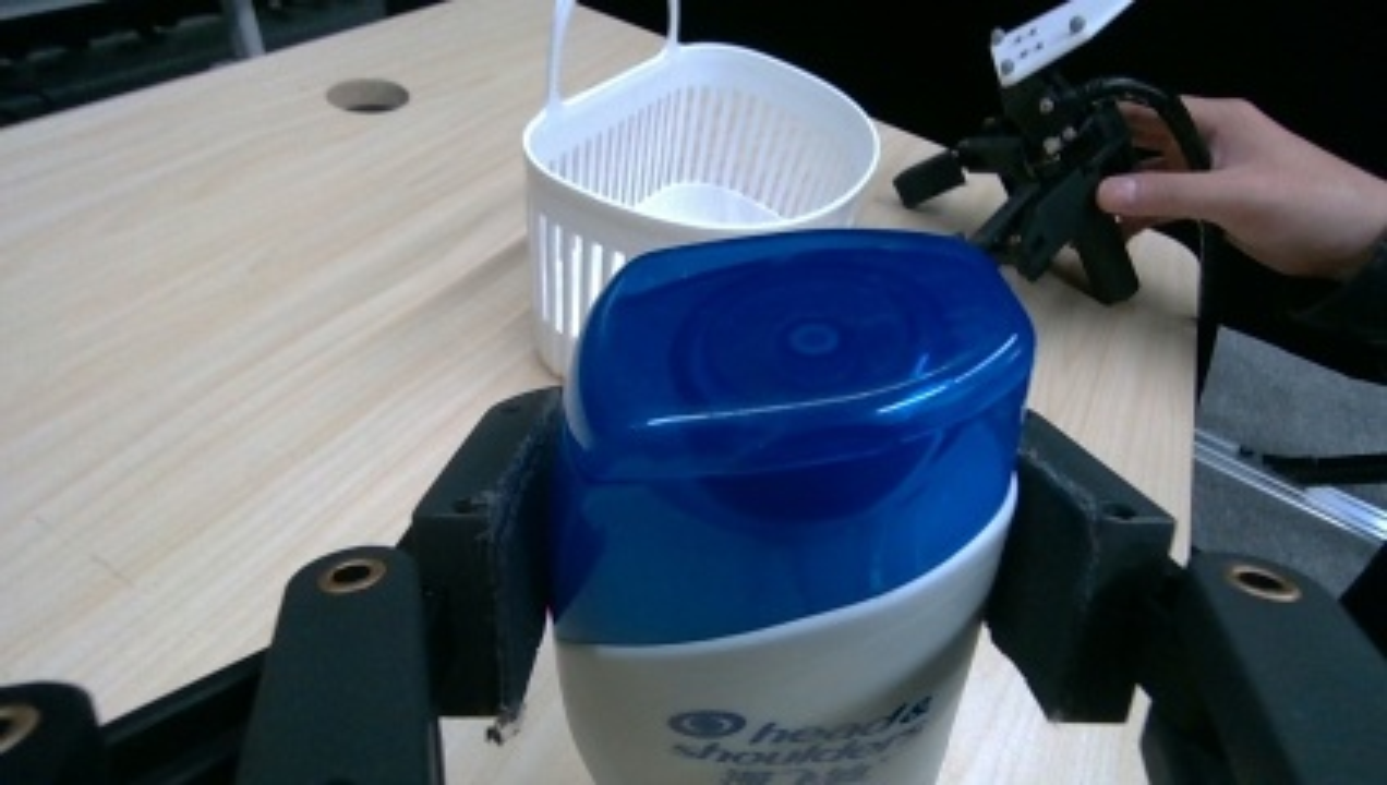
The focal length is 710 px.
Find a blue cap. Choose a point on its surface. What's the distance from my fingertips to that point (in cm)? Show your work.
Where the fingertips would meet: at (754, 440), depth ≈ 11.4 cm
Blue cap: at (803, 367), depth ≈ 7.1 cm
Forward = object depth - fingertip depth = 7.1 - 11.4 = -4.3 cm
Right of the fingertips ≈ 0.1 cm
Down from the fingertips ≈ -1.0 cm
Distance = √(forward² + right² + down²) = √((-4.3)² + 0.1² + (-1.0)²) = 4.4 cm
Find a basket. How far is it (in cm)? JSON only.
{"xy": [714, 145], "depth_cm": 35.4}
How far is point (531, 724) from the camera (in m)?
0.213
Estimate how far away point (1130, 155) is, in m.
0.353
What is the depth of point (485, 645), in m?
0.073
